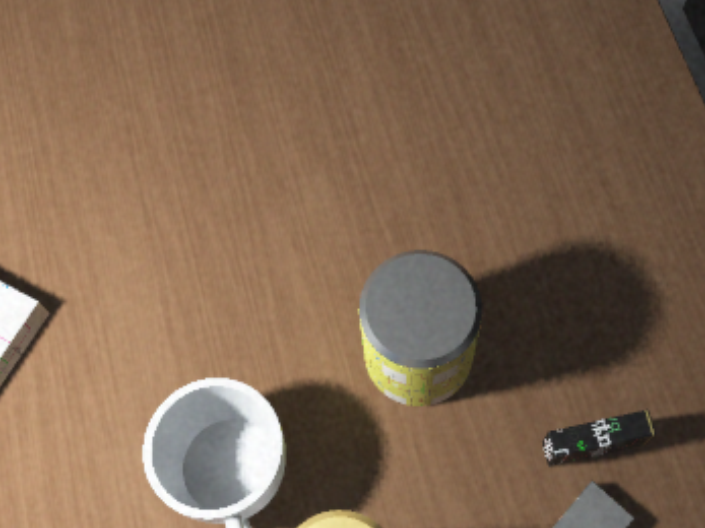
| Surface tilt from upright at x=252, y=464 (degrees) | 90 deg |
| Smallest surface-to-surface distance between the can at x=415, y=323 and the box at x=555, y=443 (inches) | 2.5 inches |
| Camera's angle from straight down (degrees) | 20 deg |
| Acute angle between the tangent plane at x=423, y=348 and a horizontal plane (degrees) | 1 deg |
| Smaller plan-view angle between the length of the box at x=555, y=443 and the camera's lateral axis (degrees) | 11 deg |
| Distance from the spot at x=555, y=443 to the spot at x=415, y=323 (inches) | 5.0 inches |
